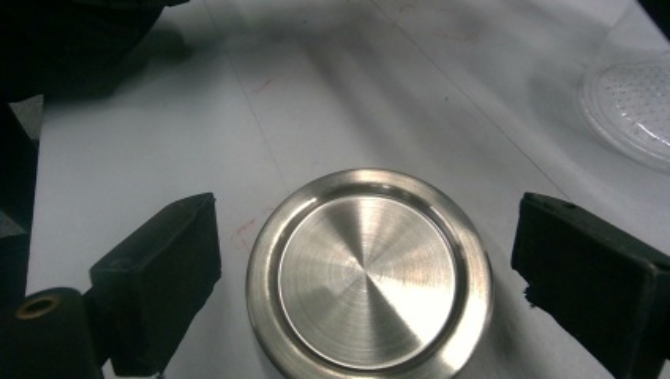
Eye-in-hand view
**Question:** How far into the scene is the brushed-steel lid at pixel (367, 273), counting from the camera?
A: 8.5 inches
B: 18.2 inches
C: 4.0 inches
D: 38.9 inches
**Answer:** C

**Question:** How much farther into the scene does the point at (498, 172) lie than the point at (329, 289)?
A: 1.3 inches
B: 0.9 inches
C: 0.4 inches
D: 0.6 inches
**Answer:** A

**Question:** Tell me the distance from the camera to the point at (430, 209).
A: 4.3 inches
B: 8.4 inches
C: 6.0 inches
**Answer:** A

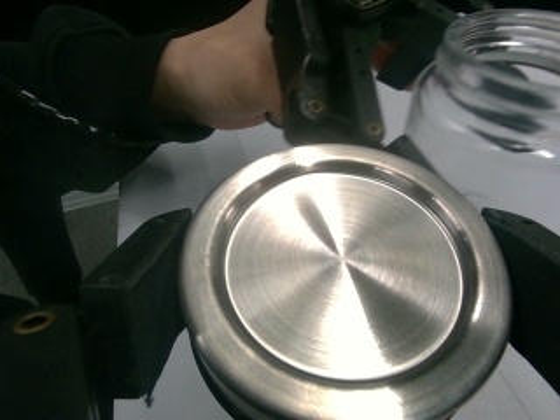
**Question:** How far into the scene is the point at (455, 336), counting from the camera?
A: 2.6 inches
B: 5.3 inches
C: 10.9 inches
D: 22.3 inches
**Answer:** A

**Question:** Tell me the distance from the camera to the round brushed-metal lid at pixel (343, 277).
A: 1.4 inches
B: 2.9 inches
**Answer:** B

